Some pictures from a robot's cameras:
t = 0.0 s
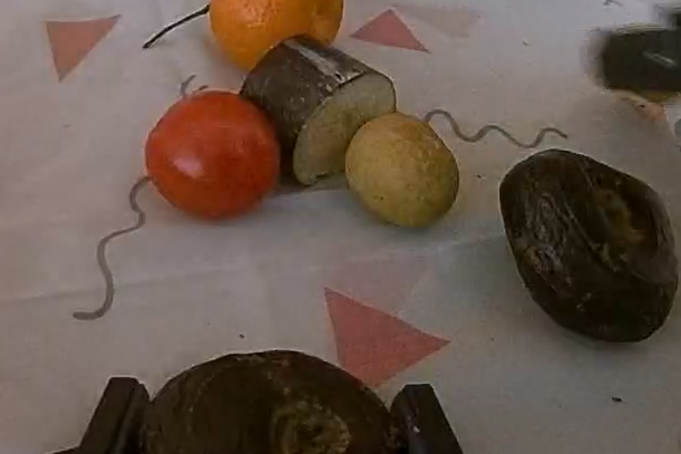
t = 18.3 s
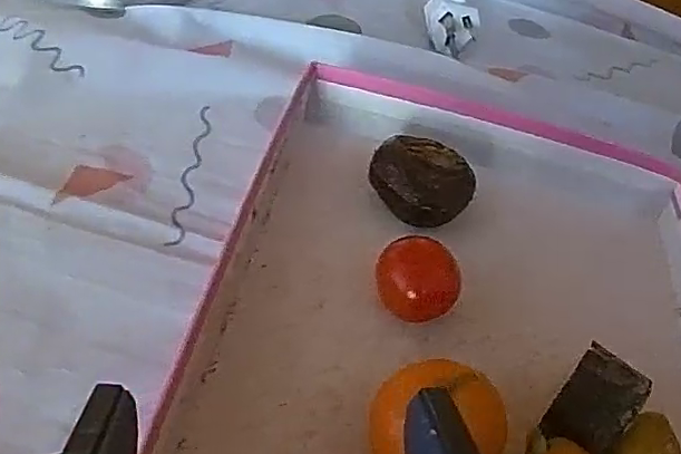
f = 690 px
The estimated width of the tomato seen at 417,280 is 2.9 centimeters.
